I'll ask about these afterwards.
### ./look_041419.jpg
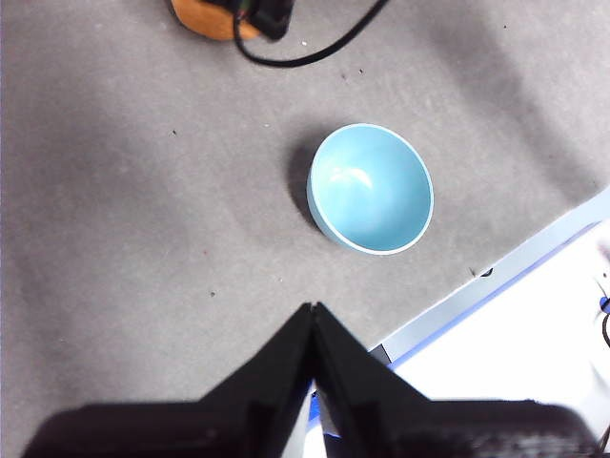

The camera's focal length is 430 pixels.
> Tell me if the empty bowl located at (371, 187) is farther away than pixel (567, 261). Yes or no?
No
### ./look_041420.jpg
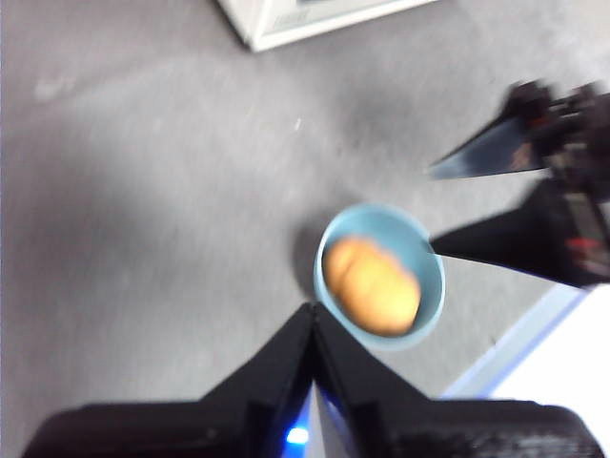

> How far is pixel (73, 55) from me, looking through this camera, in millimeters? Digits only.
405
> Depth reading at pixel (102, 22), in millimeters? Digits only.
426
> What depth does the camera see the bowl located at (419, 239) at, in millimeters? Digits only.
398
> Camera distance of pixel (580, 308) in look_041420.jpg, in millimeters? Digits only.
498
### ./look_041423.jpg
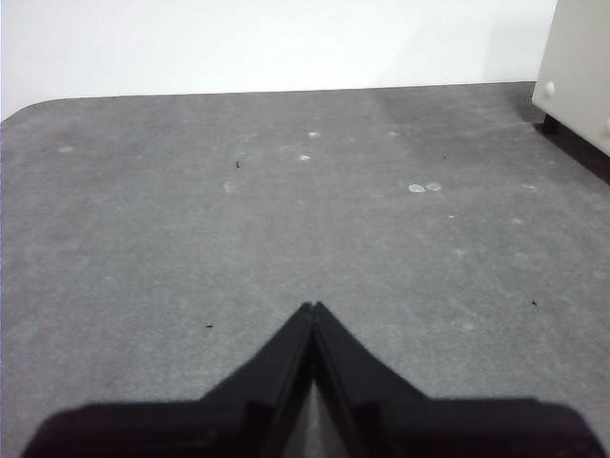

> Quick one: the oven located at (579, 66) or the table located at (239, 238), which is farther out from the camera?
oven
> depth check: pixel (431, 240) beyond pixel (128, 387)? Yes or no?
Yes
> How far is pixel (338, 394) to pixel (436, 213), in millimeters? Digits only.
331
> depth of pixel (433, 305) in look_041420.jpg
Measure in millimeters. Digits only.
377
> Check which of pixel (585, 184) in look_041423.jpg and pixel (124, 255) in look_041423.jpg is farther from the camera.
pixel (585, 184) in look_041423.jpg
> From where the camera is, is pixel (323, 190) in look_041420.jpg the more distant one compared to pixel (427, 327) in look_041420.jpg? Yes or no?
Yes
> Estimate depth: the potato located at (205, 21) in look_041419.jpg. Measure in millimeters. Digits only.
386
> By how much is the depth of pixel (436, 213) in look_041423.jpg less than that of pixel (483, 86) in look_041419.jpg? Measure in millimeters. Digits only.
143
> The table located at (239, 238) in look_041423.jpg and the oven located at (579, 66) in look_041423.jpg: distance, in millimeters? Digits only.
400
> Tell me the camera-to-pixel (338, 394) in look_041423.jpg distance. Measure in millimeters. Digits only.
82
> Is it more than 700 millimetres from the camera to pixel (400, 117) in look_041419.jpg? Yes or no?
No
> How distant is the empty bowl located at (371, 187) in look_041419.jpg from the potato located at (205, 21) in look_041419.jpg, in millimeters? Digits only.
214
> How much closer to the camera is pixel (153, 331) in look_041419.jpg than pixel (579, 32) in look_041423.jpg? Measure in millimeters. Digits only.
115
